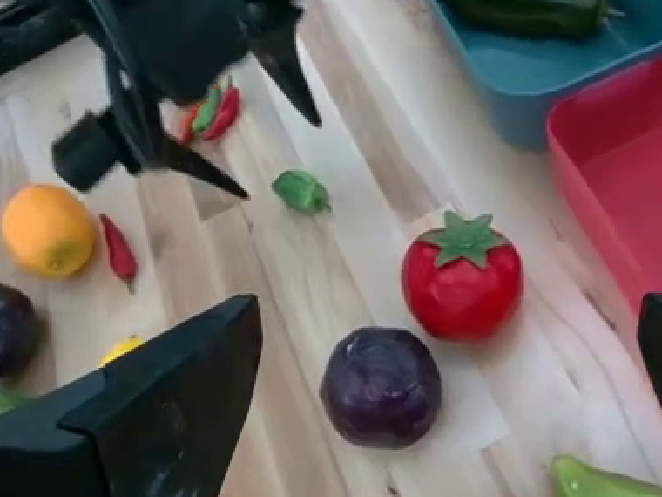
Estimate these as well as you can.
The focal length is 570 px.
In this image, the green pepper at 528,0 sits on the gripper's right.
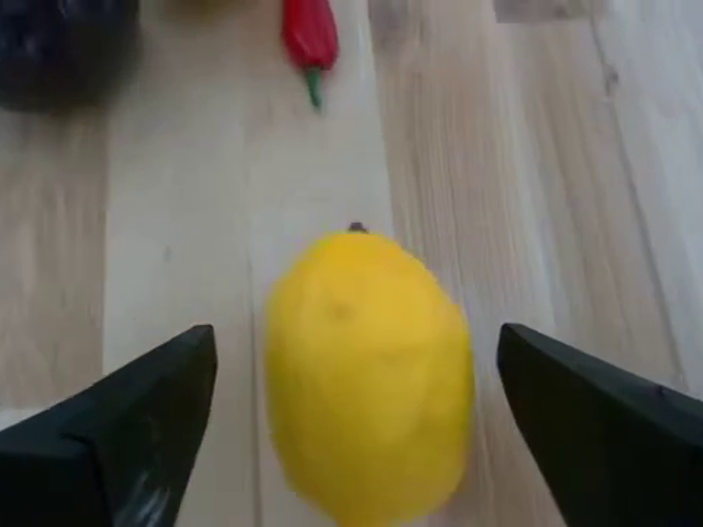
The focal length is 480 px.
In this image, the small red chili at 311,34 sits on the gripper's left.
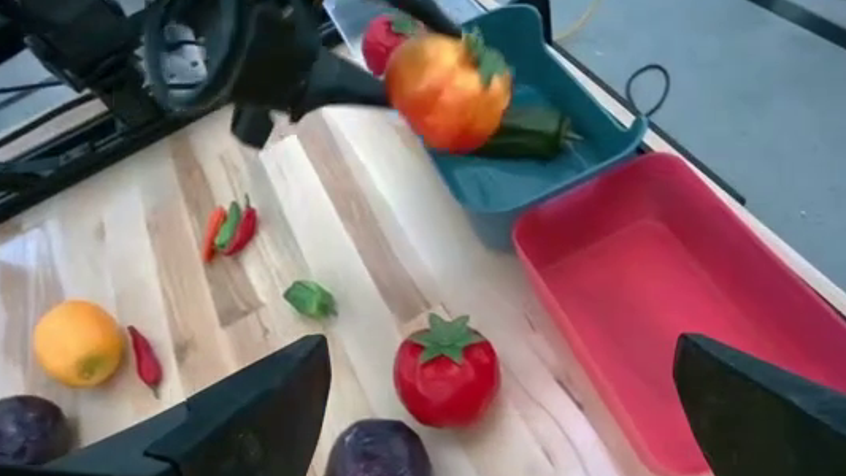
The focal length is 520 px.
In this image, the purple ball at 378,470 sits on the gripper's left.
